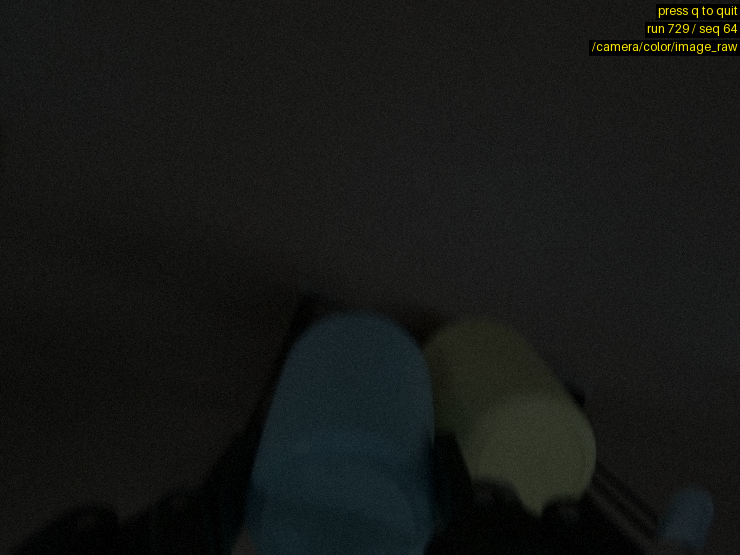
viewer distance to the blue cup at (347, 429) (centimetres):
12.8
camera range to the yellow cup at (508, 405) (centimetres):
18.3
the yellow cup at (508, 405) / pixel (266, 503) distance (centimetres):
10.3
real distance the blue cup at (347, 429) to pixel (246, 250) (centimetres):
21.6
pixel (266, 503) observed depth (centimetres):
12.6
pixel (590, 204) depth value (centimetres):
33.3
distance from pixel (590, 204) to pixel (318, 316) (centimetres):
21.8
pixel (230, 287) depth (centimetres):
31.9
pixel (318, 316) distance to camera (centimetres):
32.5
